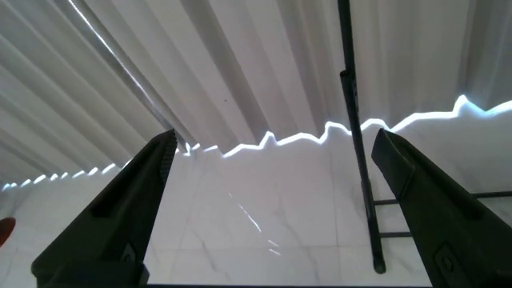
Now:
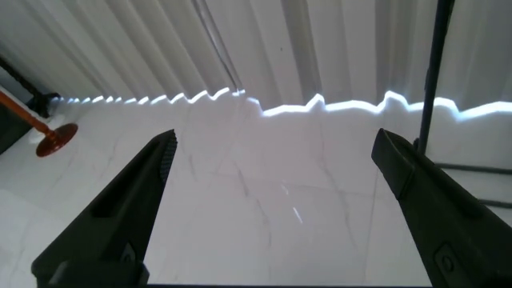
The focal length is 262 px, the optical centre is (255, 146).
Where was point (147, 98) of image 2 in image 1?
[96, 169]
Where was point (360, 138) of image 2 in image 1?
[312, 170]
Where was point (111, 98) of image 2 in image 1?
[55, 174]
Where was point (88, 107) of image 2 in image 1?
[28, 190]
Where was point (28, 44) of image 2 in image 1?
out of view
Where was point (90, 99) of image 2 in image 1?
[31, 181]
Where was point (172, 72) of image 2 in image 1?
[115, 139]
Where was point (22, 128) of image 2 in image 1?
out of view
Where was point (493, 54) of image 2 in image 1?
[402, 77]
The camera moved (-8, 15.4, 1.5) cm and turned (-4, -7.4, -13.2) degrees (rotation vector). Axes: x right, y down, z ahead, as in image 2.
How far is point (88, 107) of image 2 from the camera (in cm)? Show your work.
In image 1: (28, 190)
Lens distortion: small
Corrected for the turn = (28, 190) rotated by (4, 7.4, 13.2) degrees = (80, 124)
Disparity in y = 124 − 107 = 17 px
Pixels from centre = 124 − 146 = -22 px
Depth = (focal length × move down − pixels from centre × move ahead) ÷ disparity = (262 × 15.4 − (-22) × 1.5) ÷ 17 = (4034.8 − (-33)) ÷ 17 = 4067.8 ÷ 17 = 239.3 cm
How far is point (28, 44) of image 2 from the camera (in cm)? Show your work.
In image 1: out of view, so can't triangulate
Estimated depth ≈ 203.1 cm
